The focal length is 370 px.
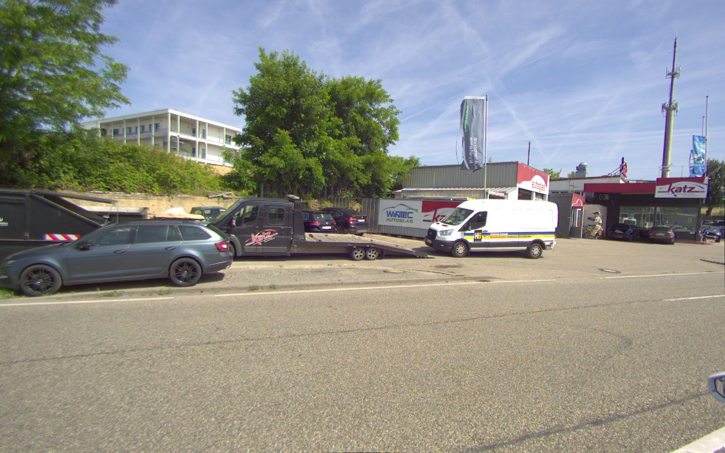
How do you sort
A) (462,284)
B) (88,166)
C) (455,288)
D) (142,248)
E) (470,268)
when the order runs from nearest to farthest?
(142,248) → (455,288) → (462,284) → (470,268) → (88,166)

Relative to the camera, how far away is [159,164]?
1743 cm

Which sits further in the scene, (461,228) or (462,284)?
(461,228)

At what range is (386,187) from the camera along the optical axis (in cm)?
2825

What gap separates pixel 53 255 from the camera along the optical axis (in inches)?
302

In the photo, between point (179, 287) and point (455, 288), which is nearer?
point (179, 287)

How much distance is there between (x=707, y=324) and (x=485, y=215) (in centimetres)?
1005

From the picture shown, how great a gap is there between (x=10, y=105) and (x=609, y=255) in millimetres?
25960

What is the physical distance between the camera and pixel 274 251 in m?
13.0

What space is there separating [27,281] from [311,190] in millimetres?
17068

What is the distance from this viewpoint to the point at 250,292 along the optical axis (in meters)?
8.20

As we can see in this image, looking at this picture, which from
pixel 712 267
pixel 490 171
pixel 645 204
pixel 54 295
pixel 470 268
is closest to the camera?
pixel 54 295

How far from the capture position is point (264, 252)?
12874mm

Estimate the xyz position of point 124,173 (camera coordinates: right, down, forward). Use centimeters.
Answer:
(-1063, -238, 1639)

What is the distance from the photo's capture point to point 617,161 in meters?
37.4

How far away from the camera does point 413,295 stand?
815cm

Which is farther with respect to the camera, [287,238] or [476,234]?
[476,234]

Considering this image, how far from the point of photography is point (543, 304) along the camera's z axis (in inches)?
298

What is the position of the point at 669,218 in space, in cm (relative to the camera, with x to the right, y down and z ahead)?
(2739, -95, 3345)

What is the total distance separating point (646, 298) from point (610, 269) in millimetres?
7048

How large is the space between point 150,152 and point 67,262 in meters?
12.0

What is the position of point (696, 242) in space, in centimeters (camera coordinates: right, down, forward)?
(2624, 105, 2943)

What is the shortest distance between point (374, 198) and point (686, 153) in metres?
35.5
